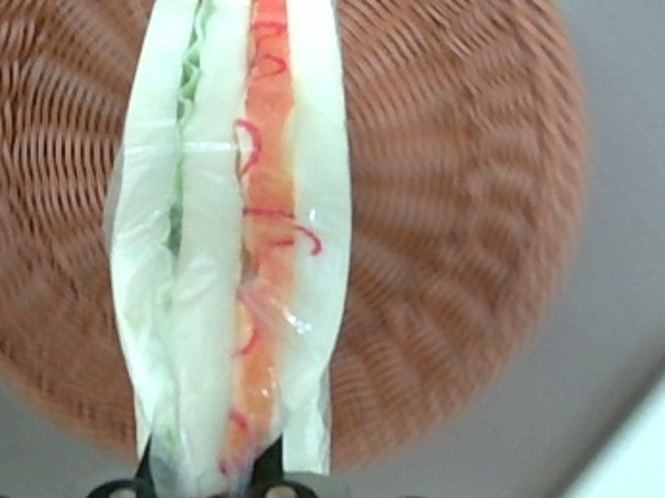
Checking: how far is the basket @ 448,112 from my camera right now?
Close to 34.4cm.
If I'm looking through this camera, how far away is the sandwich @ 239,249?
Approximately 15.1cm.
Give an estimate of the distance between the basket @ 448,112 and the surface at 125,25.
About 15.3cm, straight-line.
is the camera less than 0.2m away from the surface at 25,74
no
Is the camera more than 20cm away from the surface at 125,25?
yes
